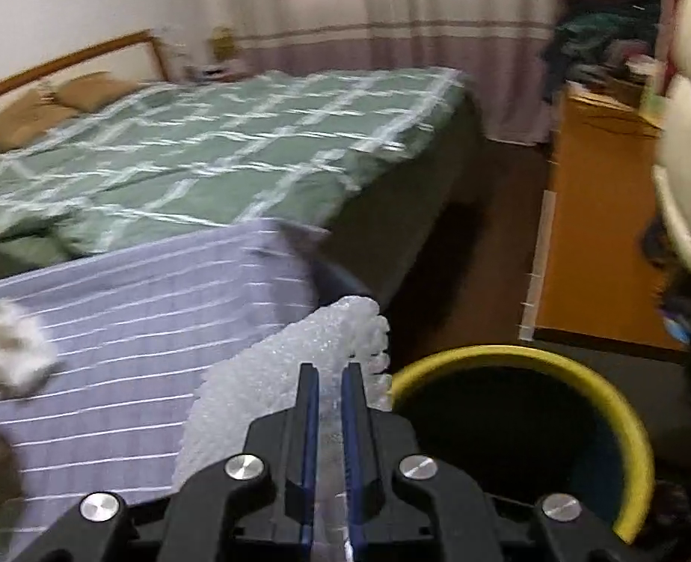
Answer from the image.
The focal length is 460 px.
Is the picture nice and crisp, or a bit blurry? A bit blurry
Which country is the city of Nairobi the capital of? Kenya
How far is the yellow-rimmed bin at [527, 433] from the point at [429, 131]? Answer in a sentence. The point at [429, 131] lies at a distance from the yellow-rimmed bin at [527, 433] of about 1.23 metres.
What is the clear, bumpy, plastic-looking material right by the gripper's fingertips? Bubble wrap
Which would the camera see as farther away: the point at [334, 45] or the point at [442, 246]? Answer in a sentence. Of the point at [334, 45] and the point at [442, 246], the more remote from the camera is the point at [334, 45].
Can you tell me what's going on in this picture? A black two-fingered gripper is held near some packing material on a striped cloth in a bedroom, with a bed, curtains and a round open container nearby.
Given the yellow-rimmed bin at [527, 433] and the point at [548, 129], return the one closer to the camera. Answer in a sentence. Between the yellow-rimmed bin at [527, 433] and the point at [548, 129], the one that comes first in depth is the yellow-rimmed bin at [527, 433].
